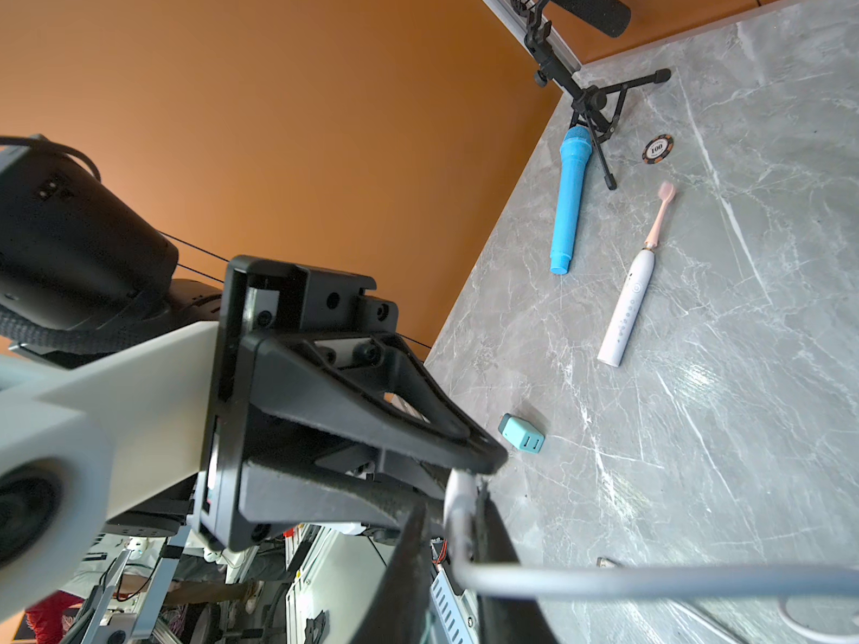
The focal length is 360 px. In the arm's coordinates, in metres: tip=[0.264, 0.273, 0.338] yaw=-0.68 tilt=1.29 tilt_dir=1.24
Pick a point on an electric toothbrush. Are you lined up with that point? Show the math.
Electric toothbrush: pixel (628, 310)
Spot straight below the gripper: (807, 585)
Error right in the picture ≈ -0.045 m
Error up in the picture ≈ 0.245 m
Picture right, in the arm's axes = (cos(yaw), sin(yaw)) = (cos(-0.68), sin(-0.68)) = (0.778, -0.629)
Picture up, in the arm's axes = (-sin(yaw), cos(yaw)) = (0.629, 0.778)
Move = error right · picture right + error up · picture up = -0.045 · (0.778, -0.629) + 0.245 · (0.629, 0.778) = (0.119, 0.219) m
Goal = tip + move = (0.264, 0.273) + (0.119, 0.219) = (0.383, 0.492) m
Distance to move = √(0.119² + 0.219²) = 0.249 m
Lined up (within 0.02 m)? 0.249 ≥ 0.02, so no
